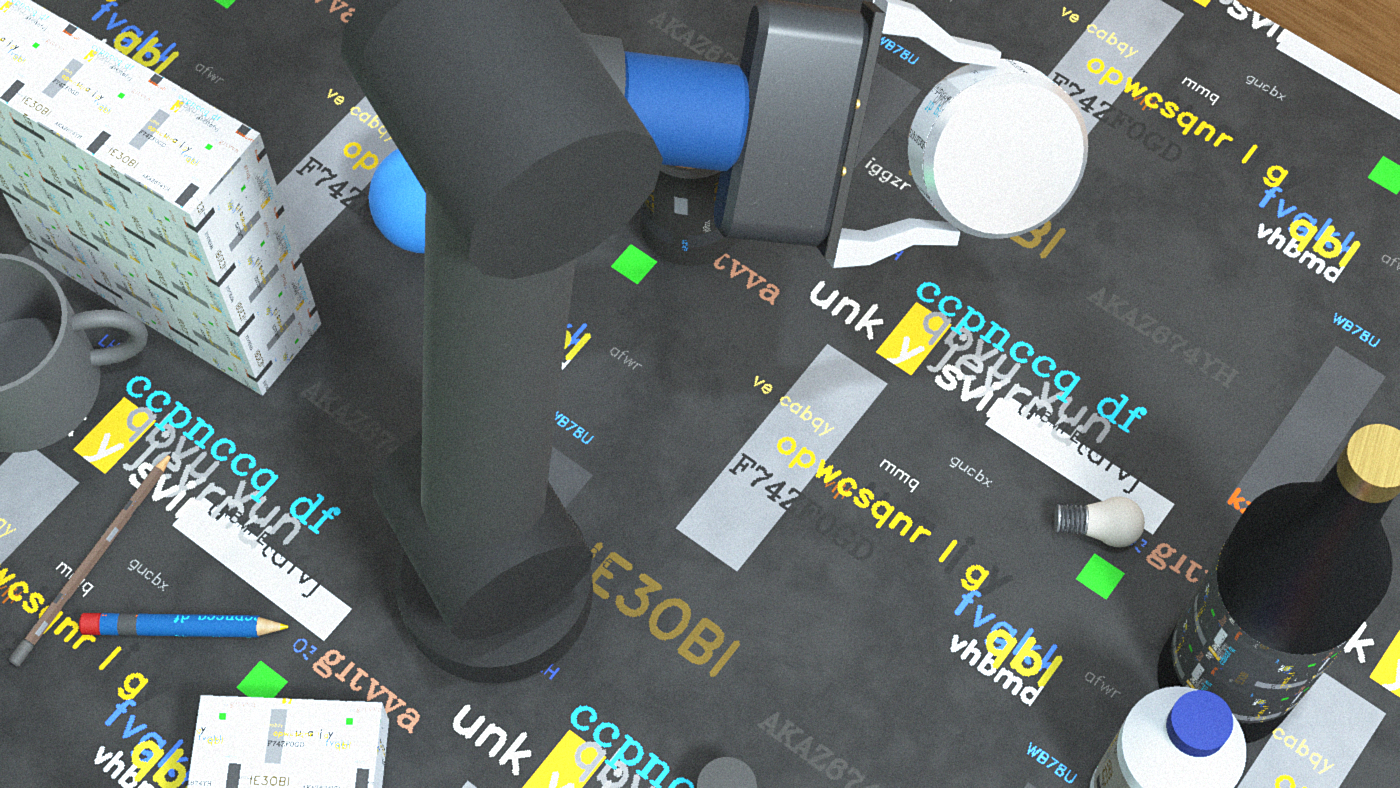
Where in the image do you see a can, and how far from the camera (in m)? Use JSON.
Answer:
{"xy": [997, 149], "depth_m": 1.057}

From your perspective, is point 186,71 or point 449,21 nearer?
point 449,21

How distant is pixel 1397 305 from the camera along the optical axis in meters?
1.31

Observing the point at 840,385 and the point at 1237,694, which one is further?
the point at 840,385

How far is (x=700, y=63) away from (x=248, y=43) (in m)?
0.47

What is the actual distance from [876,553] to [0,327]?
537mm

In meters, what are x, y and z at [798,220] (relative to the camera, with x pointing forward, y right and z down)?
(1.054, 0.048, -0.085)

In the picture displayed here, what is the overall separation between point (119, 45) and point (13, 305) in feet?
0.67

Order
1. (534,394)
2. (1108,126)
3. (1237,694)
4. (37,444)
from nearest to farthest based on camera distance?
(534,394)
(1237,694)
(37,444)
(1108,126)

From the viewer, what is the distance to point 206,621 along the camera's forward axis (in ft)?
3.94

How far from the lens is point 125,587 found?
1.22 metres

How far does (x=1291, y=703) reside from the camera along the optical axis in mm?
1134

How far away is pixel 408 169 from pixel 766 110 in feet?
1.03

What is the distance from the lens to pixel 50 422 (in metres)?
1.24

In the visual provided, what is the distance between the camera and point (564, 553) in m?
1.10

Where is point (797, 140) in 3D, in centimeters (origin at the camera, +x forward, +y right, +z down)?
(103.8, 4.7, -12.2)

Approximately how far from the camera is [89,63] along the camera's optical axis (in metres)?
1.13

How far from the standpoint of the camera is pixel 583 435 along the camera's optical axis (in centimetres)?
126.6
